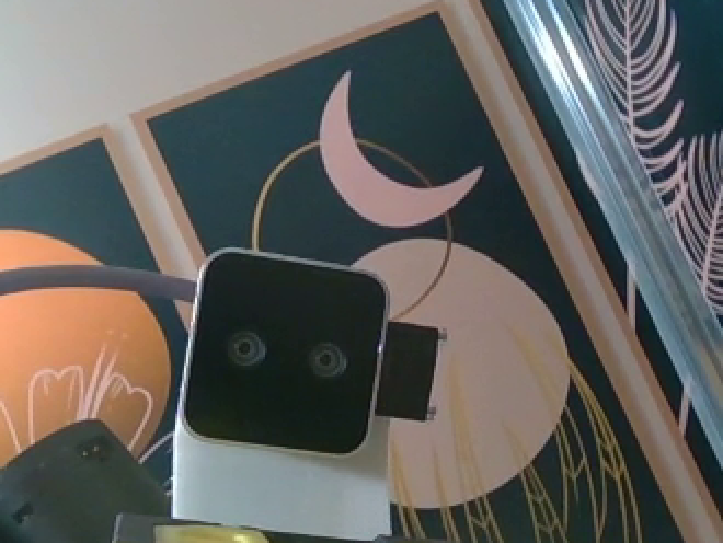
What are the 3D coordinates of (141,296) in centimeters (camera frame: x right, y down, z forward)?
(-19.9, 2.3, 77.9)

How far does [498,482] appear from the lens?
80.4cm

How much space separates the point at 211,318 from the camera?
0.185 meters

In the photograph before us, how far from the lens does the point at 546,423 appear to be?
0.821 meters

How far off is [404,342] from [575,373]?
26.51 inches

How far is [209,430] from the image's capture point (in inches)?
7.20

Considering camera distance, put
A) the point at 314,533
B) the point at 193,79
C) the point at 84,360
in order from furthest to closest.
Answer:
the point at 193,79 > the point at 84,360 > the point at 314,533

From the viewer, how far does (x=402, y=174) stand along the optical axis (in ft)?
2.754

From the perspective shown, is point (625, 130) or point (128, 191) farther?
point (625, 130)

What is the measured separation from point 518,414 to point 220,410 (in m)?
0.668

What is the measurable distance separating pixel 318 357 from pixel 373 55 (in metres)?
0.702

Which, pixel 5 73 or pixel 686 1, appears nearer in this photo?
pixel 686 1

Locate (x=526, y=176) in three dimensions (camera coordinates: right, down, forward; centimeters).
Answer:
(16.2, -9.2, 85.9)

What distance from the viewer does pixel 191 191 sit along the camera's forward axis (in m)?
0.803

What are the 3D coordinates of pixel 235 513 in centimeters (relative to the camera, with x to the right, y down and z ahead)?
(-2.7, 5.2, 18.1)

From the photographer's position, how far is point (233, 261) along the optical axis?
0.186 m

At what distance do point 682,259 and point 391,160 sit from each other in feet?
0.968

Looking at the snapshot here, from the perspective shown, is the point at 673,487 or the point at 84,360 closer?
the point at 84,360

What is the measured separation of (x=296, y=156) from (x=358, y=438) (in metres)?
0.655

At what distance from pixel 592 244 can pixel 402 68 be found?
0.253 meters

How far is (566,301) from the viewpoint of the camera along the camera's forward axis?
84.4 cm

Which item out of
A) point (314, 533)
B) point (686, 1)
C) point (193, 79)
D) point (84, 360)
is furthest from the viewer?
point (193, 79)

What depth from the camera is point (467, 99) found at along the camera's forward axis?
862 mm
